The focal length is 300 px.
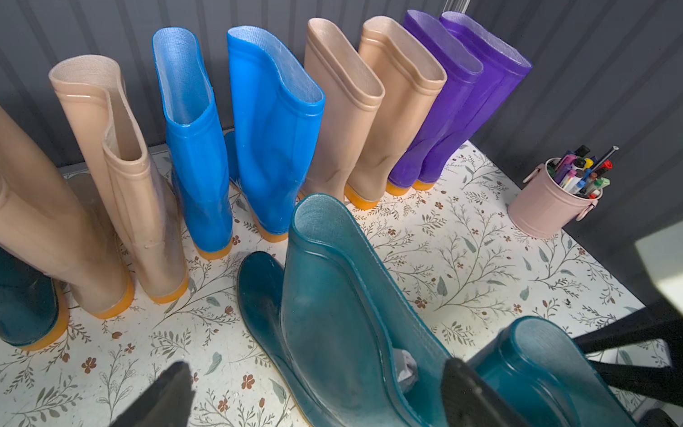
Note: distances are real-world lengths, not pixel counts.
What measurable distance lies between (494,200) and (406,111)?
36.9 centimetres

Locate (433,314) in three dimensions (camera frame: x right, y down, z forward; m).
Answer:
(0.140, 0.145, 0.496)

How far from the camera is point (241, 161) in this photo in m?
0.432

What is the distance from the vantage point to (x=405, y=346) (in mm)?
205

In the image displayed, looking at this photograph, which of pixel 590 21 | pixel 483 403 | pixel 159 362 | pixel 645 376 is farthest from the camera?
pixel 590 21

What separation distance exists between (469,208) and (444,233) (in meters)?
0.094

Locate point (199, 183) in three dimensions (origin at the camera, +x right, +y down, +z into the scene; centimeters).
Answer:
(-15.3, -3.1, 31.3)

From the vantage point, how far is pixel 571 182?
542mm

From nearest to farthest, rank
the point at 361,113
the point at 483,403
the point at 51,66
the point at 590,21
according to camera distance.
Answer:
1. the point at 483,403
2. the point at 361,113
3. the point at 51,66
4. the point at 590,21

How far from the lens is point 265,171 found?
41.4 centimetres

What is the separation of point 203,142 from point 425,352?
0.800ft

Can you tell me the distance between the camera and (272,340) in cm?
39.1

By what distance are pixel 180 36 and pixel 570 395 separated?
438mm

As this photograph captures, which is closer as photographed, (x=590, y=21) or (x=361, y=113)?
(x=361, y=113)

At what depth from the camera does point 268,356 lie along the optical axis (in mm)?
405

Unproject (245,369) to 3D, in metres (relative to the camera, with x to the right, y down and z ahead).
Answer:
(-0.128, 0.190, 0.394)

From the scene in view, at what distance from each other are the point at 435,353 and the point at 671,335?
129 mm

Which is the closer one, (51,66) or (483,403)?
(483,403)

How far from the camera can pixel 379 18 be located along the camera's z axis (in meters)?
0.431

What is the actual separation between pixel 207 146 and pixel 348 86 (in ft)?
0.542

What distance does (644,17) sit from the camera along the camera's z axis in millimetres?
513

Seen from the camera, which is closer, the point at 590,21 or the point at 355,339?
the point at 355,339

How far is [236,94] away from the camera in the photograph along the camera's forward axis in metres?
0.376
